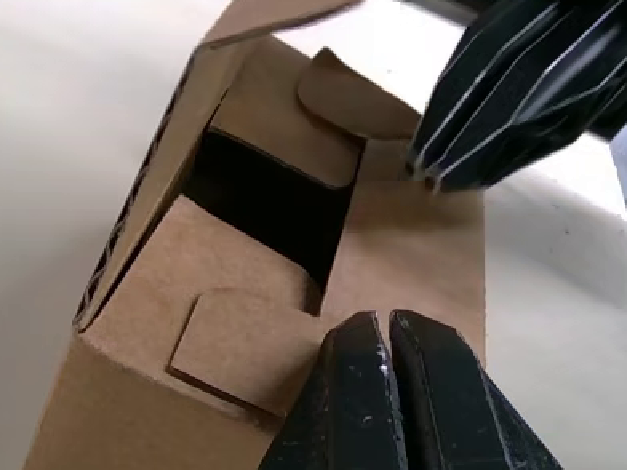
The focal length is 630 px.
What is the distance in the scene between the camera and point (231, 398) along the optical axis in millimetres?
86

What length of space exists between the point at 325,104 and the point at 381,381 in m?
0.081

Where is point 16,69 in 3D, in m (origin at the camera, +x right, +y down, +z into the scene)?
(-0.088, -0.049, 0.191)

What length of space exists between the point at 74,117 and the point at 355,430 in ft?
0.509

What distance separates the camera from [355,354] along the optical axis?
76 millimetres

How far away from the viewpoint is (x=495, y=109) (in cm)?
11.8

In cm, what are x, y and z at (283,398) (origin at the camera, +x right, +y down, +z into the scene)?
(-0.4, 2.3, 8.9)

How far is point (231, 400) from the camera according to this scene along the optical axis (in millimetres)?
86

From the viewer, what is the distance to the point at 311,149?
13.2 centimetres

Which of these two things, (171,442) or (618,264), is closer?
(171,442)

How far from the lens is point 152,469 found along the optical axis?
0.094 meters

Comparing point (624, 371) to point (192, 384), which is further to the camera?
point (624, 371)

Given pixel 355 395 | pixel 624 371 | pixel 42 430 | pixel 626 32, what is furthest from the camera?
pixel 624 371

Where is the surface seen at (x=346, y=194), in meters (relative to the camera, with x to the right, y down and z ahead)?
(0.007, -0.008, 0.129)

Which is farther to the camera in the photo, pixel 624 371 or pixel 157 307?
pixel 624 371

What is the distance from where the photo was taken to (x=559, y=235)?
11.62 inches

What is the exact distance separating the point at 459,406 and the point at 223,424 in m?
0.035

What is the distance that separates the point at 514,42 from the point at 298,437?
9.3 cm

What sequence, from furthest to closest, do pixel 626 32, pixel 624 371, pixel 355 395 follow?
1. pixel 624 371
2. pixel 626 32
3. pixel 355 395

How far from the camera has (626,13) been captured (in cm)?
13.5

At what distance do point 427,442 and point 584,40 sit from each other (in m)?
0.098

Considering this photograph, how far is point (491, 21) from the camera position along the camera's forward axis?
5.07 inches
